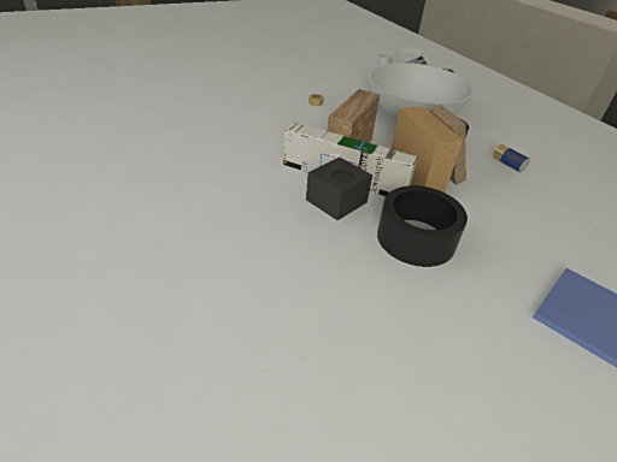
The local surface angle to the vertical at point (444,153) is 0°.
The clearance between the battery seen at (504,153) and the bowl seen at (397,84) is 9.5 cm.
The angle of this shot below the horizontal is 41°.
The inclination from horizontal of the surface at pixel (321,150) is 90°.
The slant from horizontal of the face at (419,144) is 90°.
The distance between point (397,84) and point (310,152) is 34.2 cm.
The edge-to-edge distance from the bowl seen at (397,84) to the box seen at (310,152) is 16.4 cm.
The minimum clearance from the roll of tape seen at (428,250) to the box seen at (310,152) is 2.7 cm.
